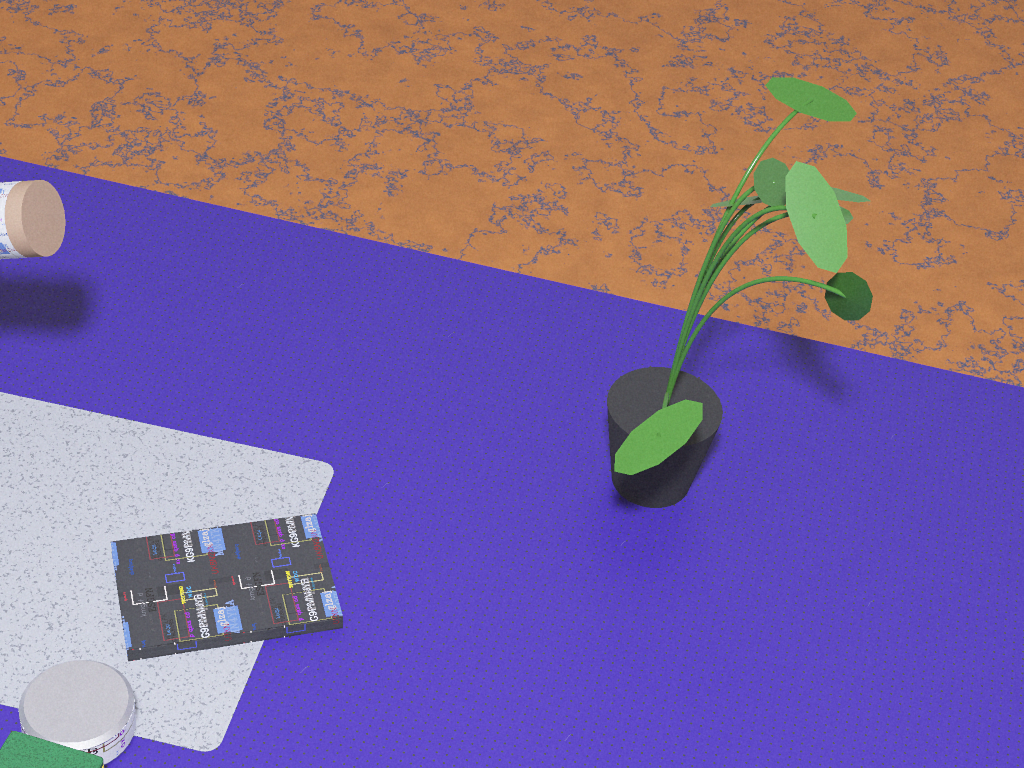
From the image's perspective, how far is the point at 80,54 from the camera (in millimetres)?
3565

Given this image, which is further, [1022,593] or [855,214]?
[855,214]

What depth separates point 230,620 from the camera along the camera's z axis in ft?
4.757

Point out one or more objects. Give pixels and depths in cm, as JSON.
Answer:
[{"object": "book", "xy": [224, 586], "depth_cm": 147.6}]

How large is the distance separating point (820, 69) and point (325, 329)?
7.418 ft

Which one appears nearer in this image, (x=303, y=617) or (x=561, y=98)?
(x=303, y=617)

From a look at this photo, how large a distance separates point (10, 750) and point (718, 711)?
0.547 meters

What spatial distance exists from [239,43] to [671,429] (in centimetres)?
241.5

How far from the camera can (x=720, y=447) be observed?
1669 millimetres

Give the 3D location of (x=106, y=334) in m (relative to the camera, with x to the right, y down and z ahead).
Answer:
(-0.387, -0.047, 1.712)

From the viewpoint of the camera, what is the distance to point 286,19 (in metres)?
3.727

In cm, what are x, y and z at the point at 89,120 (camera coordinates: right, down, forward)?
(-80.0, -49.9, 340.2)

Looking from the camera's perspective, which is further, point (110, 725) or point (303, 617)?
point (303, 617)

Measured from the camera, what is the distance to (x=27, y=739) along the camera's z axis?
4.321 ft

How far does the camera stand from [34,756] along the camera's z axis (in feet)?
4.287

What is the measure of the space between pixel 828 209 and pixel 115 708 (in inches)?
25.73

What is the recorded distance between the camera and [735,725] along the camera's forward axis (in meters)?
1.432

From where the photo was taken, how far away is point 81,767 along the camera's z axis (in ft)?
4.275
